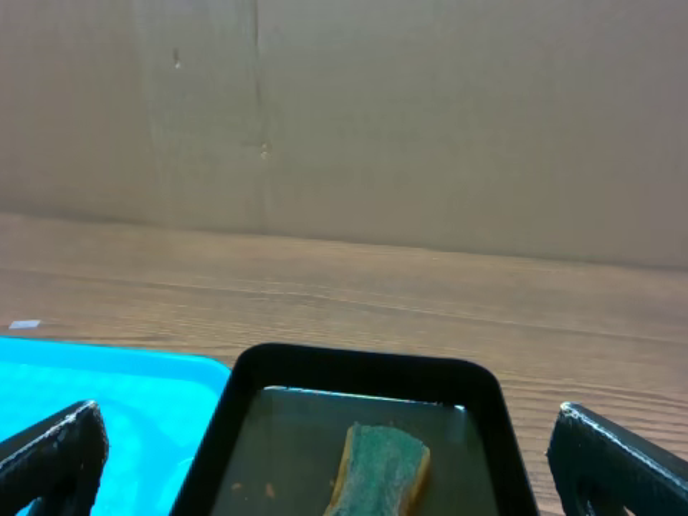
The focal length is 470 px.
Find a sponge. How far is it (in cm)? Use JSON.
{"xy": [384, 463], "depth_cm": 26.3}
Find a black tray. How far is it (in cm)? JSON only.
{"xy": [264, 467], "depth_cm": 30.2}
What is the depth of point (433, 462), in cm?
30.9
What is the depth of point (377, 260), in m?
0.596
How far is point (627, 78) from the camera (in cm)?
51.0
